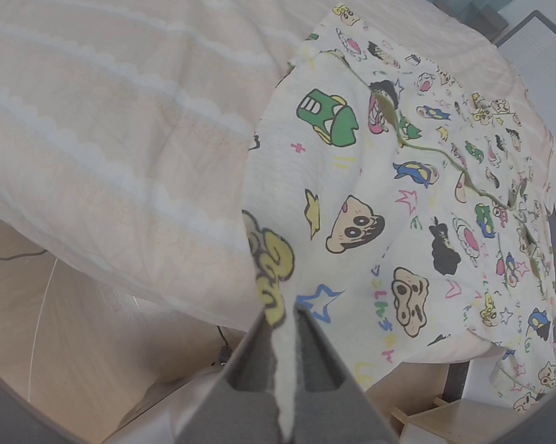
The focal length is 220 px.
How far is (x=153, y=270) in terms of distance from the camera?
13.7 centimetres

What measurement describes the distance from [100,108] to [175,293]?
0.494 ft

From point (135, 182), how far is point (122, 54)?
0.430 ft

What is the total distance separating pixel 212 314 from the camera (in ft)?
0.515

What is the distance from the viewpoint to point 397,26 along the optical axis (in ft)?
1.055

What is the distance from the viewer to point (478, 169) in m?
0.259

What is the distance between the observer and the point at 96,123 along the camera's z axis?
0.123 m

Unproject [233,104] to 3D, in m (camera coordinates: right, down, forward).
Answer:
(-0.037, -0.094, 0.160)

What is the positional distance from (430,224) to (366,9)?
0.451 metres

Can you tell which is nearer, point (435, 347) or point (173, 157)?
point (173, 157)

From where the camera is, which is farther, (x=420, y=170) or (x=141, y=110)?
(x=420, y=170)

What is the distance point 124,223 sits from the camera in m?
0.128

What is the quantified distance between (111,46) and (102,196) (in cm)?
15.0

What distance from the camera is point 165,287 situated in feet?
0.474

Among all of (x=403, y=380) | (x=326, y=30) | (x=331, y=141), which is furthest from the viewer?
(x=403, y=380)

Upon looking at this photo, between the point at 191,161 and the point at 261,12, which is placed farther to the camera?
the point at 261,12

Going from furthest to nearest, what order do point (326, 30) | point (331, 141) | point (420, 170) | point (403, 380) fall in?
point (403, 380) → point (326, 30) → point (420, 170) → point (331, 141)

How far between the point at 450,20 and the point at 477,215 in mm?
1073

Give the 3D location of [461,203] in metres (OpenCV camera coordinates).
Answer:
(0.221, -0.015, 0.216)

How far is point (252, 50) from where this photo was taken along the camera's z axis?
177 mm

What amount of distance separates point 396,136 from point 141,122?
23.0cm

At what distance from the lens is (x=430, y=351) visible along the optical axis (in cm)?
19.6

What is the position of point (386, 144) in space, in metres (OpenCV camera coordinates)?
(0.096, -0.067, 0.174)
